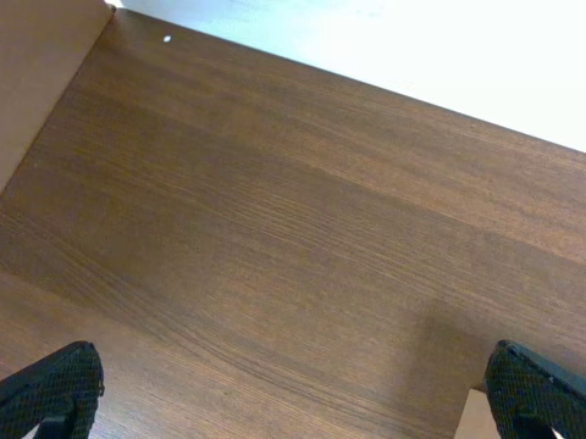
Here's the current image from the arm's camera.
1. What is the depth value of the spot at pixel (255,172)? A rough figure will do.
21 inches
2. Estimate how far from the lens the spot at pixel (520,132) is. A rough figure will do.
21 inches
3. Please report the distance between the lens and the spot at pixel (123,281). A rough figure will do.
20 inches
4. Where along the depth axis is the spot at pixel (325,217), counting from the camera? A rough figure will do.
20 inches
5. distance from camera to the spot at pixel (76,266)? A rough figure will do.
20 inches
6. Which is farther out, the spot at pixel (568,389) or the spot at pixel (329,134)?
The spot at pixel (329,134)
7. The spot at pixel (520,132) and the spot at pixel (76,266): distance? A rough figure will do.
24 inches
